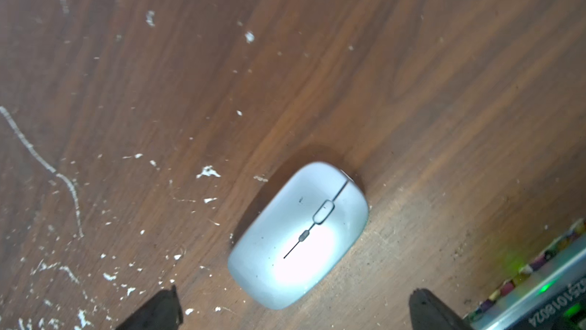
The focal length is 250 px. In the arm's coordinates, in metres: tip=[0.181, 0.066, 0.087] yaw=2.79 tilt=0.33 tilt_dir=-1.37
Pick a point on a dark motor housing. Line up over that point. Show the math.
Dark motor housing: at (579, 314)
Where the gripper would land: (307, 237)
Error right in the image ≈ 0.147 m
Error up in the image ≈ -0.029 m
Image right, in the arm's axes = (cos(yaw), sin(yaw)) = (cos(2.79), sin(2.79)) = (-0.939, 0.344)
Image up, in the arm's axes = (-sin(yaw), cos(yaw)) = (-0.344, -0.939)
Move = error right * image right + error up * image up = 0.147 * (-0.939, 0.344) + (-0.029) * (-0.344, -0.939) = (-0.128, 0.078) m
New position = tip + move = (0.181, 0.066) + (-0.128, 0.078) = (0.053, 0.144) m
Length of the move = sqrt((-0.128)^2 + 0.078^2) = 0.150 m
Lined up before the move (within 0.02 m)? 0.150 >= 0.02, so no
